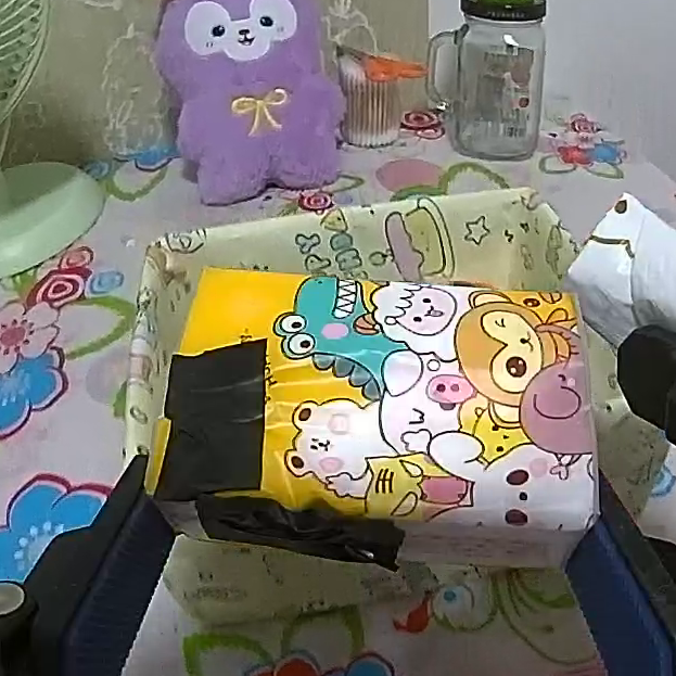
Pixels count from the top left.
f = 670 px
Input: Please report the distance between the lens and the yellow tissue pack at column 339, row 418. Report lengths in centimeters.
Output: 10.8
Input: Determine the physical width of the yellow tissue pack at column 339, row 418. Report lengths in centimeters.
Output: 5.0
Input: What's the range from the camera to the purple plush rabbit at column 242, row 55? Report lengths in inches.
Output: 19.4
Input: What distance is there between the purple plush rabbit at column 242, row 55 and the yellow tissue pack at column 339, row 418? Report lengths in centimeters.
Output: 44.4
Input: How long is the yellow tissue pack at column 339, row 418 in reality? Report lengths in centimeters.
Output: 7.2
